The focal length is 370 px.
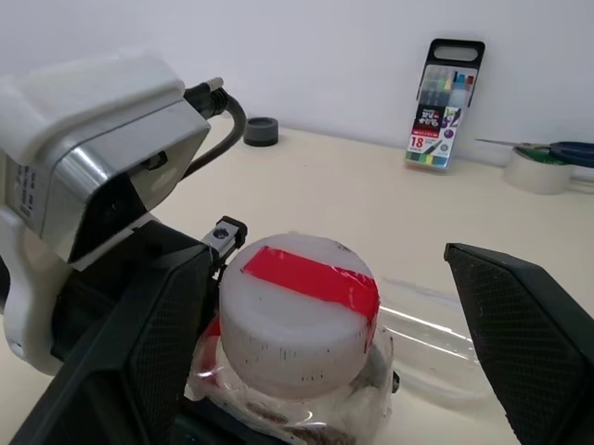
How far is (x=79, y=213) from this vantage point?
0.260ft

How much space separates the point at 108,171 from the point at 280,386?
0.214 feet

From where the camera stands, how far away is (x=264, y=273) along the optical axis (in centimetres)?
10.2

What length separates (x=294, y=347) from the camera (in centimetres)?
8.6

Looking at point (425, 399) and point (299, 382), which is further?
point (425, 399)

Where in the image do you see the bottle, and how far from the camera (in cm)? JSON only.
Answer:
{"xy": [306, 371], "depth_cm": 8.8}

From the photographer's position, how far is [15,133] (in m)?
0.07

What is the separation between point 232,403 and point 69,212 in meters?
0.07

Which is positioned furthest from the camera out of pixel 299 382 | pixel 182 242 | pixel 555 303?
pixel 182 242

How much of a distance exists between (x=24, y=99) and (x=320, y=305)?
0.08m

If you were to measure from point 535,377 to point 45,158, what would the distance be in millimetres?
105

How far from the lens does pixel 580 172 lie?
1.750 feet

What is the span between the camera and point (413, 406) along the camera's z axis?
8.96 inches

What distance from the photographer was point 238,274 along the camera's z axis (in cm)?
10.4

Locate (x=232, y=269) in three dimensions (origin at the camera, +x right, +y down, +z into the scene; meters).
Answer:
(-0.017, 0.014, 0.107)

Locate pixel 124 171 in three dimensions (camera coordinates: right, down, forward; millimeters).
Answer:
(-37, -11, 81)

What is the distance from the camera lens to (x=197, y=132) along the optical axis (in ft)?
0.32

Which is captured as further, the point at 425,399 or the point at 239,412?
the point at 425,399
